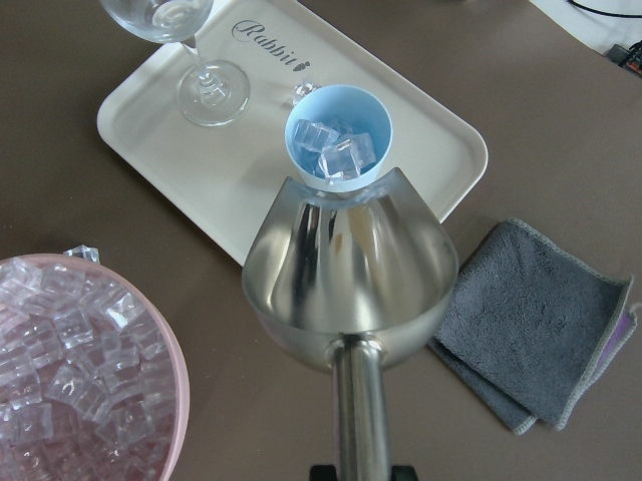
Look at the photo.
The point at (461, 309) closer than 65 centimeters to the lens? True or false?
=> True.
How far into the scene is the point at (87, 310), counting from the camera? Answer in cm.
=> 31.9 centimeters.
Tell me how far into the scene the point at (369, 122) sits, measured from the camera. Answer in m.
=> 0.354 meters.
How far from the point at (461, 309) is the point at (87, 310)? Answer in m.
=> 0.273 meters.
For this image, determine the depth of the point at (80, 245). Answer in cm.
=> 40.4 centimeters.
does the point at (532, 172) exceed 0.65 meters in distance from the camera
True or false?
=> False.
